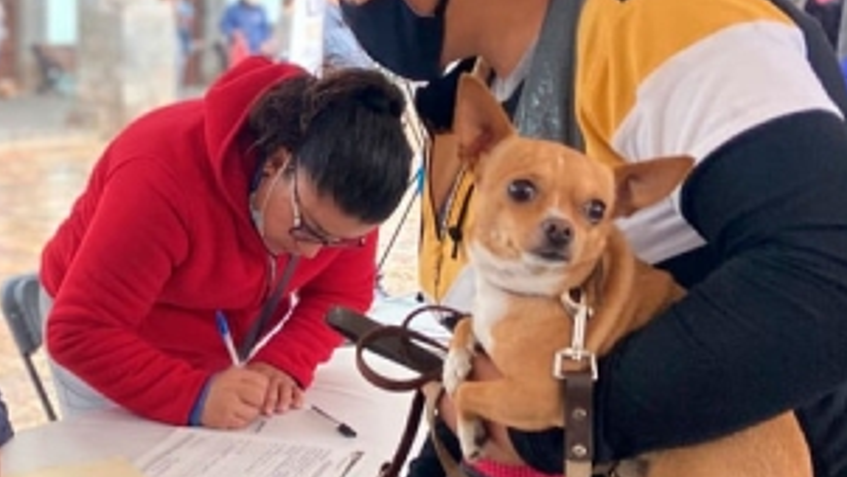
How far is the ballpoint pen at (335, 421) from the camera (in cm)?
211.3
